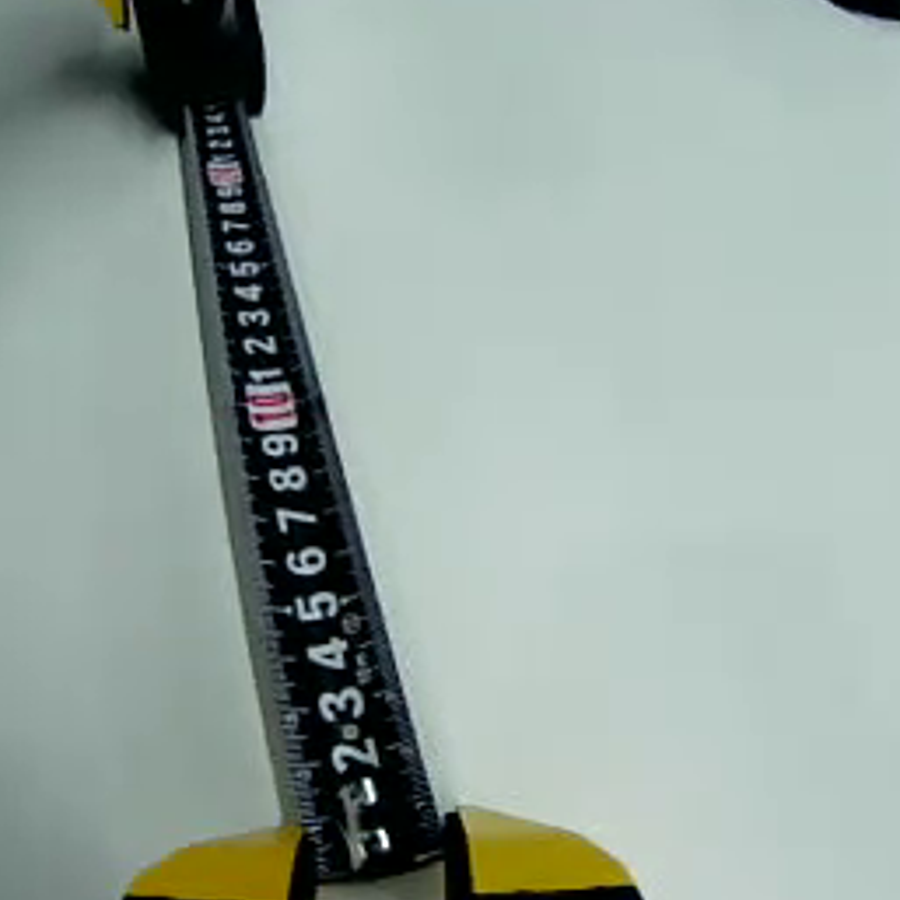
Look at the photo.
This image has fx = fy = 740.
<question>Let's figure out how wide the tape measure is.</question>
<answer>Roughly 0.025 m.</answer>
<question>How far is the tape measure from where the picture was taken?</question>
<answer>Roughly 0.133 m.</answer>
